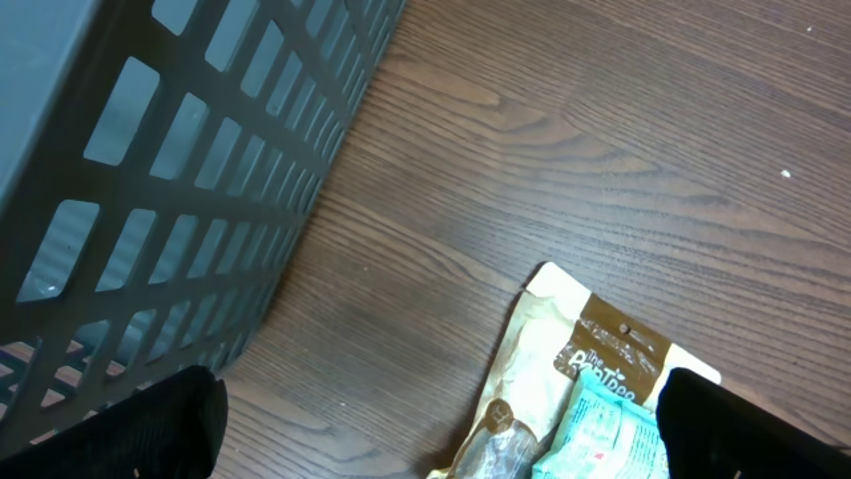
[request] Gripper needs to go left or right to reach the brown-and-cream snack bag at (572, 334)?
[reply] right
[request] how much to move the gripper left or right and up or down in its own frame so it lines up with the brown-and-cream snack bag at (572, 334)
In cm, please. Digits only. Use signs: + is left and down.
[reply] -10, 12
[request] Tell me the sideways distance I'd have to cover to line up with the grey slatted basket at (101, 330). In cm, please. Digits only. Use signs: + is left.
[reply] 11
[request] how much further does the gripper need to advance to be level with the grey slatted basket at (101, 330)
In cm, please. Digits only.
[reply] 4
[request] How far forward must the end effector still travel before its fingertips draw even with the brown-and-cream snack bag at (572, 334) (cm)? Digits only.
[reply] 18
